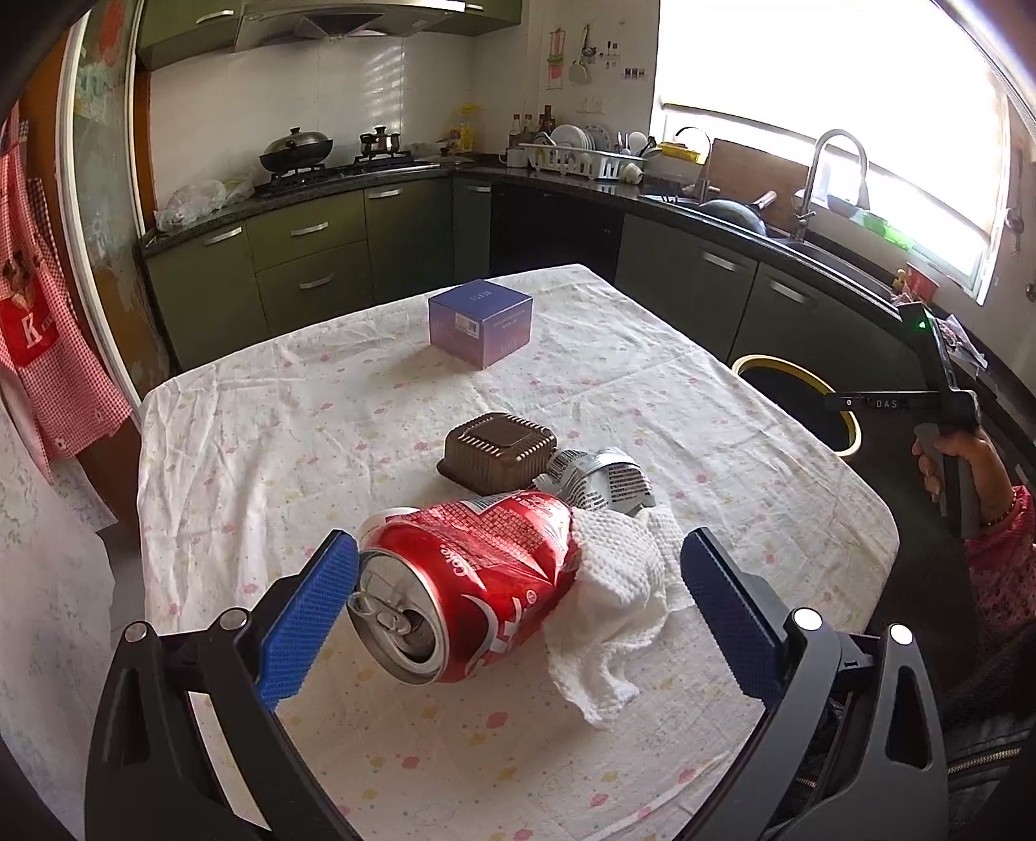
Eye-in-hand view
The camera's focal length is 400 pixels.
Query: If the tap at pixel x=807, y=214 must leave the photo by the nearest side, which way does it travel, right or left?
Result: right
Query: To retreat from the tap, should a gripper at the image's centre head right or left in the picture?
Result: left
